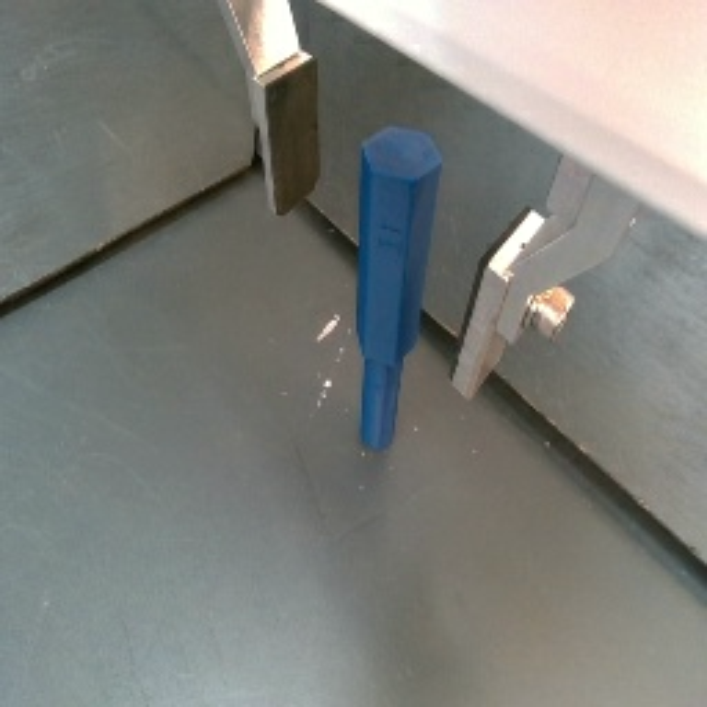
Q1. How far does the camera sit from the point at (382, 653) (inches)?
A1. ~5.8in.

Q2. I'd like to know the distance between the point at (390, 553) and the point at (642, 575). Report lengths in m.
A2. ~0.096m.

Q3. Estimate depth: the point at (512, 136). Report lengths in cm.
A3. ~20.4cm.

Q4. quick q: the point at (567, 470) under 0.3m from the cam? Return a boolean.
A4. True

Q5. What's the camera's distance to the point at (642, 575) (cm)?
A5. ~16.3cm.

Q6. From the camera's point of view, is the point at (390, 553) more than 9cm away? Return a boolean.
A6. True

